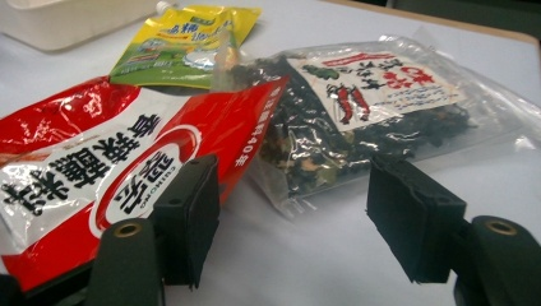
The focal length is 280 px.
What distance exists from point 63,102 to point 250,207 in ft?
0.580

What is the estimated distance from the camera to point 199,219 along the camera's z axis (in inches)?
3.00

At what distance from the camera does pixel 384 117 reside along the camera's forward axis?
7.84 inches

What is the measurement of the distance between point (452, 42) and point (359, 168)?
287mm

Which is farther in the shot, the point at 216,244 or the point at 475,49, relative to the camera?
the point at 475,49

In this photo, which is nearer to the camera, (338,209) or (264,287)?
(264,287)

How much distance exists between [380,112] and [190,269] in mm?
176

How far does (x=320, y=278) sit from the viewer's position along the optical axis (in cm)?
15.1

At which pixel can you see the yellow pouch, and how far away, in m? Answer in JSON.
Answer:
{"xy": [185, 43], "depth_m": 0.301}

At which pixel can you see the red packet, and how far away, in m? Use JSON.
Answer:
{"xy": [82, 172], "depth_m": 0.182}

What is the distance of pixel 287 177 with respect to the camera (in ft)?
0.563

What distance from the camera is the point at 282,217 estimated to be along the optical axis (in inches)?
6.97

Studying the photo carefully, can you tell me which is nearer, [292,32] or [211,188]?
[211,188]

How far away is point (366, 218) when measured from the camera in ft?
0.579

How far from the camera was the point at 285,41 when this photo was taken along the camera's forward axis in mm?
344

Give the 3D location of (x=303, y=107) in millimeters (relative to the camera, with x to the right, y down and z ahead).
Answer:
(24, -33, 205)

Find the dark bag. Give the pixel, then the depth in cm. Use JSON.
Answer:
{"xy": [363, 121], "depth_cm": 19.8}

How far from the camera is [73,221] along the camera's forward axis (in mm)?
162

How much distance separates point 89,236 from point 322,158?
0.143m

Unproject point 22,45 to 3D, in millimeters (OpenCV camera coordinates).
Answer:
(-297, -129, 331)
